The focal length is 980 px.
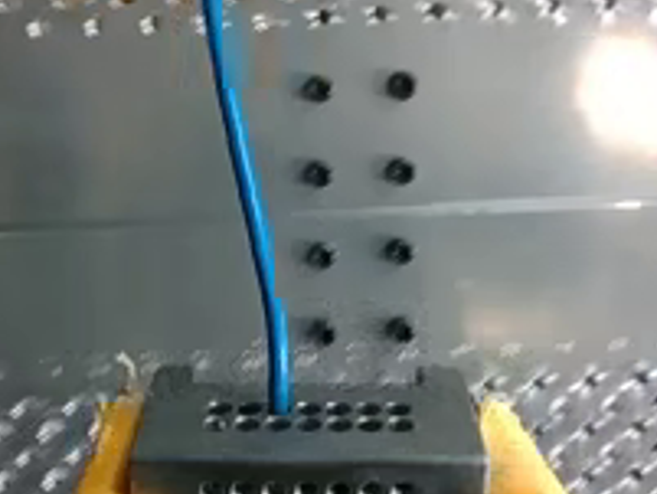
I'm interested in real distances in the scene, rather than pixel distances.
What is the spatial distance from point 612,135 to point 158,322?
0.598 feet

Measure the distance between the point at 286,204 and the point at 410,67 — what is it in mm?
67

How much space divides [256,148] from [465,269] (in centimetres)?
9.1

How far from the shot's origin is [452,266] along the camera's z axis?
37.4cm

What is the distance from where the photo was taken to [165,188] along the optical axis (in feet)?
1.19

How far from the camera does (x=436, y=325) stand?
37.8 centimetres

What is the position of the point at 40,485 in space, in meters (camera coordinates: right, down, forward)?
(-0.114, 0.094, 0.381)

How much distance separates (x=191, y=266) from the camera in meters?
0.37

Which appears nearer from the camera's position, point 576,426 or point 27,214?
point 27,214

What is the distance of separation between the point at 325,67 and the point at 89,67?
0.08 meters

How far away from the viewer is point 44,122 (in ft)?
1.17

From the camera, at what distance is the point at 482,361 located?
0.38 metres

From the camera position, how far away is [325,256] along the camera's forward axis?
369mm

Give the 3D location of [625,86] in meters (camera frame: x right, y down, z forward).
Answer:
(0.107, -0.058, 0.364)

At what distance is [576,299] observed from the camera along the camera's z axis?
1.244 feet

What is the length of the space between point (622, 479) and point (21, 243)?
0.25 metres

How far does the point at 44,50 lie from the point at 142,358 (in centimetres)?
11.8

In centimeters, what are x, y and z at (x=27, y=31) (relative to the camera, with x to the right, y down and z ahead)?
(-10.6, -7.6, 34.9)

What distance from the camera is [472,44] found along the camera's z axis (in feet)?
1.18

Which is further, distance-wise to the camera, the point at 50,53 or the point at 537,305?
the point at 537,305

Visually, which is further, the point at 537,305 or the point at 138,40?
the point at 537,305
